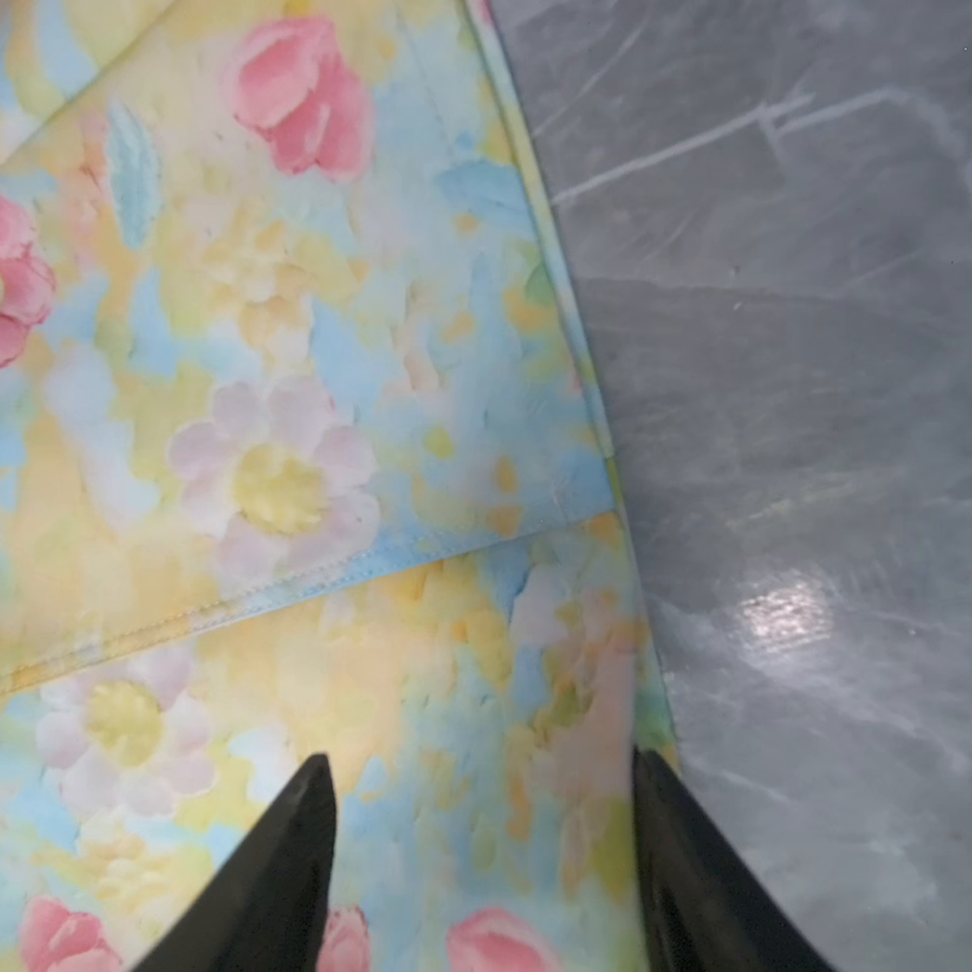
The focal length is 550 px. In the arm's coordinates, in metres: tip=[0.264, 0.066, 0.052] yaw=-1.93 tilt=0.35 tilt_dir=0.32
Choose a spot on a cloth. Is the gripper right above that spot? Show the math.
Cloth: at (169, 471)
Where the gripper would land: (512, 665)
Error right in the image ≈ -0.084 m
Error up in the image ≈ 0.042 m
Image right, in the arm's axes = (cos(yaw), sin(yaw)) = (cos(-1.93), sin(-1.93)) = (-0.352, -0.936)
Image up, in the arm's axes = (-sin(yaw), cos(yaw)) = (0.936, -0.352)
Move = error right * image right + error up * image up = -0.084 * (-0.352, -0.936) + 0.042 * (0.936, -0.352) = (0.069, 0.064) m
Goal = tip + move = (0.264, 0.066) + (0.069, 0.064) = (0.333, 0.130) m
Length of the move = sqrt(0.069^2 + 0.064^2) = 0.094 m
Lined up (within 0.02 m)? 0.094 >= 0.02, so no
